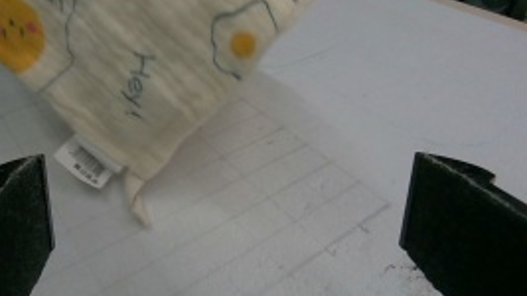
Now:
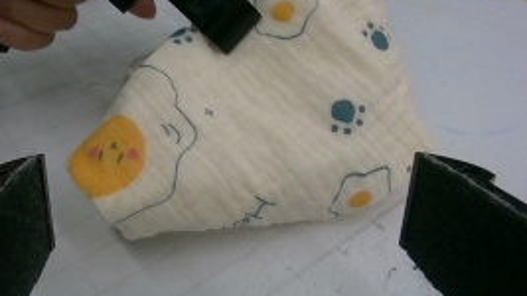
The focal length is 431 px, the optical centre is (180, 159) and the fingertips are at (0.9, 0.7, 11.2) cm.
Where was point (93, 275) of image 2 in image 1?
[99, 271]
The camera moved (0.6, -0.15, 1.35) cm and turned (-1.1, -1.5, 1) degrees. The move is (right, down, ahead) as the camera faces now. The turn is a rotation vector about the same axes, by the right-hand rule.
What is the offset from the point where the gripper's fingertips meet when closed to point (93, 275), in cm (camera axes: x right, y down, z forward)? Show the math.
In image 1: (99, 271)
Lens distortion: small
Corrected for the turn = (99, 271) rotated by (1.1, 1.5, -1) degrees = (113, 263)
Parallax in x = 113 - 93 = 20 px
Pixels from centre = 113 - 180 = -67 px
Depth = (focal length * move right - pixels from centre * move ahead) / parallax = (431 * 0.6 - (-67) * 1.35) / 20 = (258.6 - (-90.45)) / 20 = 349.05 / 20 = 17.5 cm
Right of the camera = (x - centre x) * depth / focal length = (93 - 180) * 17.5 / 431 = -3.5 cm
Down from the camera = (y - centre y) * depth / focal length = (275 - 159) * 17.5 / 431 = 4.7 cm
Offset = (right, down, depth) - fingertips = (-3.5, 4.7, 17.5) - (0.9, 0.7, 11.2) = (-4.4, 4.0, 6.3) cm
Between the fingers? no
